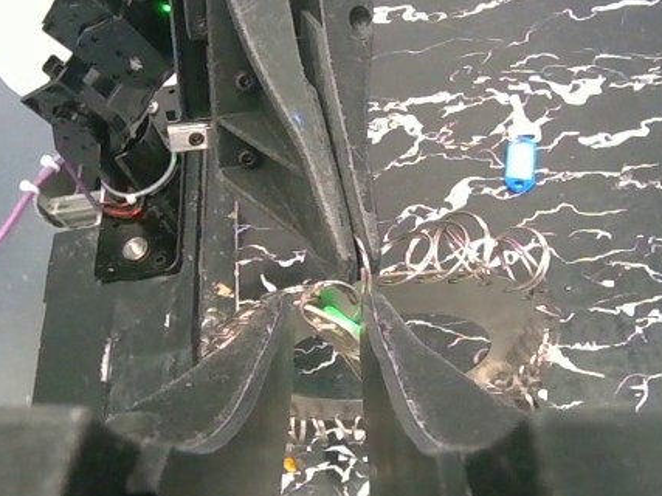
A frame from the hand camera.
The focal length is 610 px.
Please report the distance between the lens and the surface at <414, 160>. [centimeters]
around 48.3 cm
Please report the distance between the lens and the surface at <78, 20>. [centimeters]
around 30.2 cm
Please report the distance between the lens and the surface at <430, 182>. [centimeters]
around 47.1 cm
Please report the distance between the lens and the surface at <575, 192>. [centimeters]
around 44.5 cm
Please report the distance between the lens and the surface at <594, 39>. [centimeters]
around 51.4 cm
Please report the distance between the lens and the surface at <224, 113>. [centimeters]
around 21.1 cm
